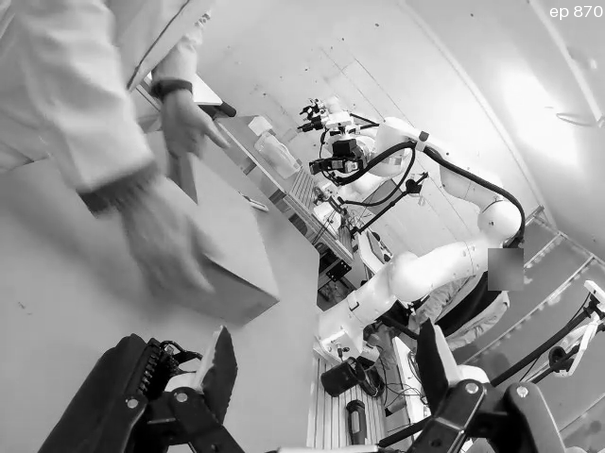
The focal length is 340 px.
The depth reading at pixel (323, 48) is 2.916 m.
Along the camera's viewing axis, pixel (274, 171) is 1.983 m out.
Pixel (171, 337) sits 0.422 m from the camera.
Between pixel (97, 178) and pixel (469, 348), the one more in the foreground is pixel (97, 178).
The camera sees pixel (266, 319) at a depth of 0.642 m.
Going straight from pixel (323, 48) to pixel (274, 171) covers 1.704 m.
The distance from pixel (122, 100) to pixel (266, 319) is 0.471 m.
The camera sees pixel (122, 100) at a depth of 0.304 m.
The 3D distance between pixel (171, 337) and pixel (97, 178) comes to 0.233 m.
